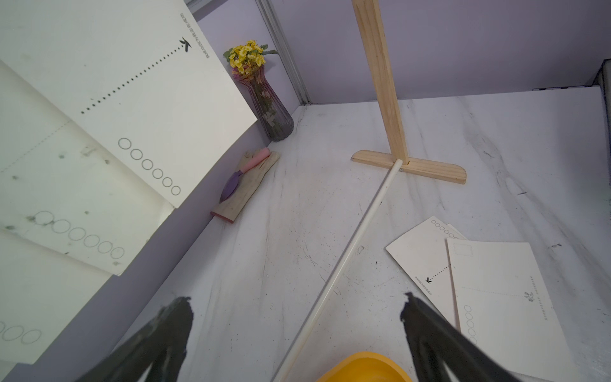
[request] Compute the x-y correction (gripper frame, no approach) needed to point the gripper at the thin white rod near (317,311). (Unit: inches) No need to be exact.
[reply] Right: 1 in; down: 9 in
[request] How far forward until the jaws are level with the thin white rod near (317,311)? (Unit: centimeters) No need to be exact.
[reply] 16 cm
